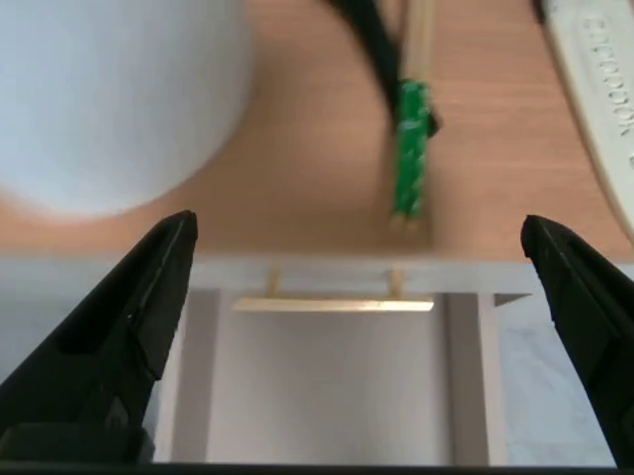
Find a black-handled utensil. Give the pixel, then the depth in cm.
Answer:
(371,53), 21.7 cm

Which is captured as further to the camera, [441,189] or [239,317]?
[239,317]

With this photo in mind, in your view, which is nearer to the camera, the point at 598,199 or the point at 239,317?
the point at 598,199

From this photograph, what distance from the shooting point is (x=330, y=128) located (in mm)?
213

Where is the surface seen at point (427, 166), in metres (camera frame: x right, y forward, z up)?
(0.053, 0.205, 0.034)

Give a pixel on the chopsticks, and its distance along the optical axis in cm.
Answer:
[410,145], 19.2 cm

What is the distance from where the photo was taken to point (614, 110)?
0.660 ft

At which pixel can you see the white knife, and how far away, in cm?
[618,126], 19.8 cm

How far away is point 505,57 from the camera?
8.96 inches

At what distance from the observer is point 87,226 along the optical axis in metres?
0.206

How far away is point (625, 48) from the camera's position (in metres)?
0.212

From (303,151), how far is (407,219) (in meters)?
0.060

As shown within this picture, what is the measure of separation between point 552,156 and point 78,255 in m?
0.234

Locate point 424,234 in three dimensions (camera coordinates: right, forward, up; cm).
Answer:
(4.9, 19.3, 0.2)

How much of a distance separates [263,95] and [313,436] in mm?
430

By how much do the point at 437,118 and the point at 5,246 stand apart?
0.713ft

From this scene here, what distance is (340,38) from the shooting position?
0.748 ft

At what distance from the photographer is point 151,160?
188 mm

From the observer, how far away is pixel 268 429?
518mm

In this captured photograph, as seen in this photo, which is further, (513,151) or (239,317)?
(239,317)
